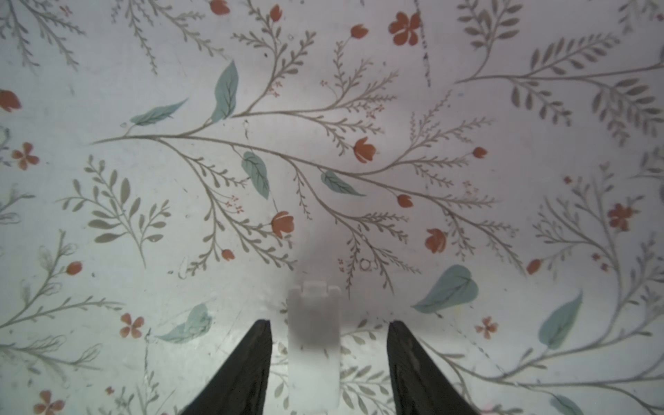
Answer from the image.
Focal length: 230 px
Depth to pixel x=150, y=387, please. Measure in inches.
4.5 in
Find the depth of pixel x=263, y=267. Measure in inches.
4.6 in
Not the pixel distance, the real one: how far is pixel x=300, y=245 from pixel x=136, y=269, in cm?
8.1 cm
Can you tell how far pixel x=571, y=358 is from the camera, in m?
0.119 m
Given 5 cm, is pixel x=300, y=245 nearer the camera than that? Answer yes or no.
No
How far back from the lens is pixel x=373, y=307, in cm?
11.7 cm
